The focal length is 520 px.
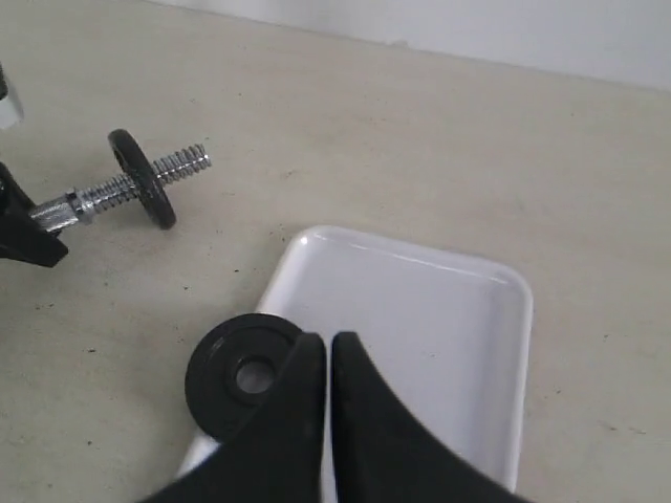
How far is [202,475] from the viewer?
64 millimetres

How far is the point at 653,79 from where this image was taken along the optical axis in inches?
21.79

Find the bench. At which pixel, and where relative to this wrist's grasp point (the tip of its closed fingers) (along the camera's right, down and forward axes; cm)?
(472,136), offset (14.6, -12.9, 42.1)

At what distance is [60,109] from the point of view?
23.76 inches

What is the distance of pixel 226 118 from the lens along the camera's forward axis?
0.581 m

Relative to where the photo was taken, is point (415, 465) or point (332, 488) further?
point (332, 488)

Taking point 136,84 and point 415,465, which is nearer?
point 415,465

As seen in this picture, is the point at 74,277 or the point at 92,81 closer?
the point at 74,277

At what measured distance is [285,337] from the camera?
1.210 feet

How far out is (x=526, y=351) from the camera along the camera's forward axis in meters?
0.364

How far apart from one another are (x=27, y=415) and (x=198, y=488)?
37.8cm

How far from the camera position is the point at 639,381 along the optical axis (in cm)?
35.6

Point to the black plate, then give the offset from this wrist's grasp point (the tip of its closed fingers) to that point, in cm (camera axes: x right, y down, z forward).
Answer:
(216, 384), offset (-7.7, 7.1, 22.4)

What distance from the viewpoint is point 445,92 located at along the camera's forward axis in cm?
59.5

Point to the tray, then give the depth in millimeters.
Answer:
(420, 325), 394 millimeters

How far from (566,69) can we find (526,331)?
35.0 cm

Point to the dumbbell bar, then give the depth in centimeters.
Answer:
(186, 163), 42.9 centimeters

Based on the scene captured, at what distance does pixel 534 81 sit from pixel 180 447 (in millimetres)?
526

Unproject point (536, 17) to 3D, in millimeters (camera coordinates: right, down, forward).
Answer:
(216, -225, 554)

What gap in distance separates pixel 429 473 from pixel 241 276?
0.381 meters

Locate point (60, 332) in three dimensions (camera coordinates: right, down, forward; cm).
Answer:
(-21.4, 8.1, 40.9)
